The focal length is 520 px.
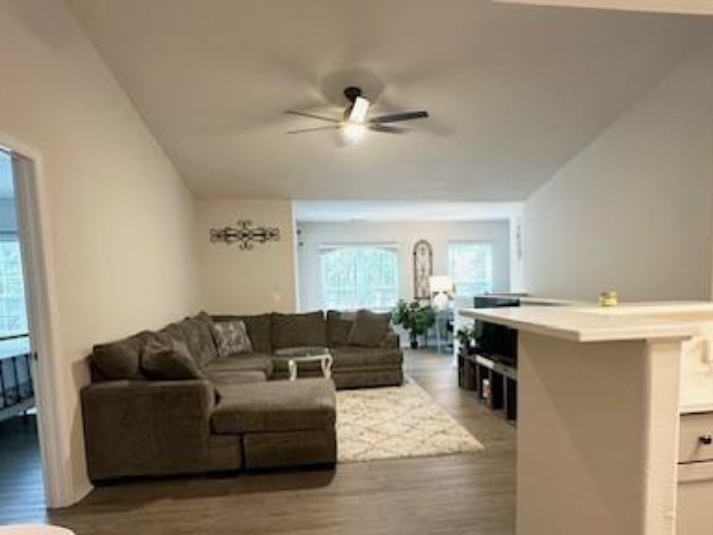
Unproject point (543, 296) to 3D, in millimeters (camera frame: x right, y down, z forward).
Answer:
(2442, 398, 6644)

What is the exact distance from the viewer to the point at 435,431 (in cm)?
414

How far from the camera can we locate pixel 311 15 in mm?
3756

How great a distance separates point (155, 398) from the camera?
11.0 feet

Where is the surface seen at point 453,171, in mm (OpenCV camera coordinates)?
(1143, -1068, 6121)

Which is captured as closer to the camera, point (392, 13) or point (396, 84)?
point (392, 13)

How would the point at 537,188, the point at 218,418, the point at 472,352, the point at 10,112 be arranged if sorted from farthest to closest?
1. the point at 537,188
2. the point at 472,352
3. the point at 218,418
4. the point at 10,112

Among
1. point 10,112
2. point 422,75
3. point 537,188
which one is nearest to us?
point 10,112

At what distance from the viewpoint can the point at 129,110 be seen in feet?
15.3

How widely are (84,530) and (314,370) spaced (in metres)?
3.25

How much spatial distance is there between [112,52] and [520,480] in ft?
13.1

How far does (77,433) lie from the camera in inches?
129

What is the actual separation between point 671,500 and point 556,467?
1.69 feet

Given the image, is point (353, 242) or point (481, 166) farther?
point (353, 242)

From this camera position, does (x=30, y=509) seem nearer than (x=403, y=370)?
Yes

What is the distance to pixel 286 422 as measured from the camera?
3412 millimetres

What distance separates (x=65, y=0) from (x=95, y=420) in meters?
2.64

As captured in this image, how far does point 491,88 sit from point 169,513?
4040 mm

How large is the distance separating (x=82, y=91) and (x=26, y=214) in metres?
1.13

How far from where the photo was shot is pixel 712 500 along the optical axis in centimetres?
153

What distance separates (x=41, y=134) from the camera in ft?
10.5

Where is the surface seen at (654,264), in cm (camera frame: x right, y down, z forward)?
(264, -1, 448)

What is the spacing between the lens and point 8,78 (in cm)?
291
